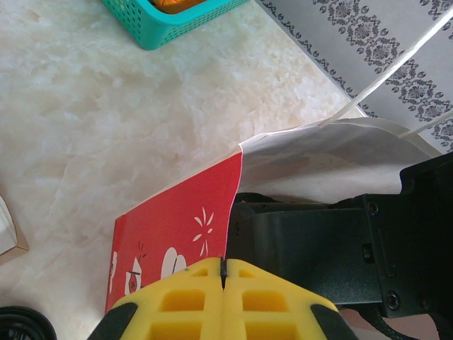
[request] Hooking the black lid seen at (21, 322) and towing it leftward across the picture would take it which way, toward the centre or away from the centre? Answer in JSON.
[reply] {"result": "away from the centre"}
[request] Which side of centre would the green basket seen at (153, 27) appear on in a copy of this photo wrongly mirrored left-to-right twice, right or left? Answer in JSON.
[reply] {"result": "left"}
[request] Is the black lid seen at (21, 322) lost if only the right half of the frame is kept? Answer in JSON.
[reply] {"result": "yes"}
